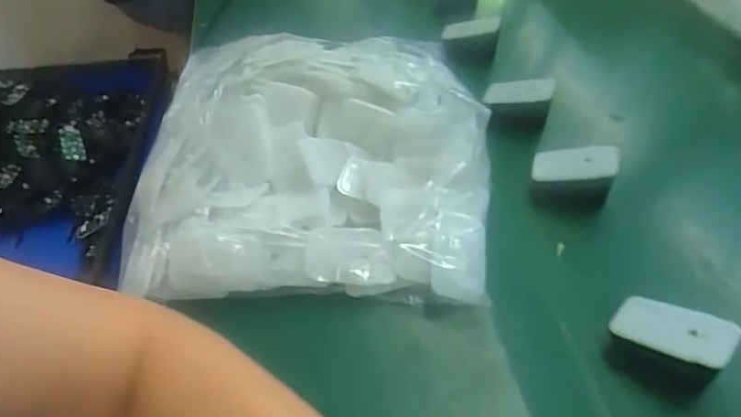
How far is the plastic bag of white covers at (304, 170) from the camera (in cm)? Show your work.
Endpoints: (136, 184), (489, 182)
Real span ≈ 31.7 cm
Span in the image = sqrt((489 - 136)^2 + (184 - 182)^2) = 353 px
Focal length ≈ 560 px
Depth = focal length * real span / span in the image = 560 * 31.7 / 353 = 50.3 cm
